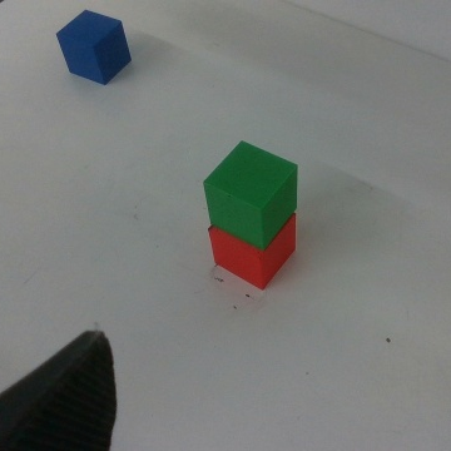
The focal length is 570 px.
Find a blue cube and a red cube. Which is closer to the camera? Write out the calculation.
Blue cube: pixel (92, 38), depth ≈ 59.4 cm
Red cube: pixel (249, 262), depth ≈ 45.1 cm
Comparison: 45.1 < 59.4
Answer: red cube
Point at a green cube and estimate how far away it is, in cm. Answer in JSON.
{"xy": [249, 186], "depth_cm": 39.9}
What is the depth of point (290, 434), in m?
0.403
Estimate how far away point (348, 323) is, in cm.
45.2
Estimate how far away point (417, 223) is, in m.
0.508
